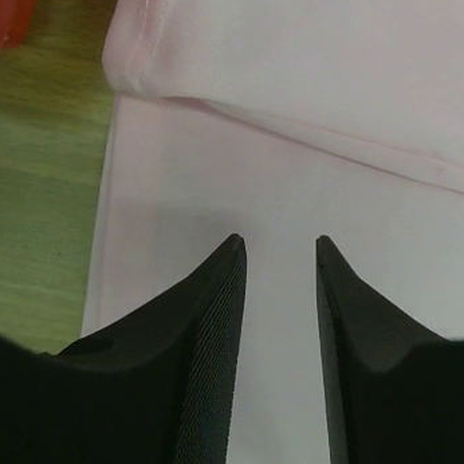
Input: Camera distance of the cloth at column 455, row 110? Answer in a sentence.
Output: Relative to the camera, the cloth at column 455, row 110 sits at a depth of 0.204 m.
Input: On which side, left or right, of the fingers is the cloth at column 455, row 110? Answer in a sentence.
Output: To grasp the cloth at column 455, row 110, the jaws have to slide right.
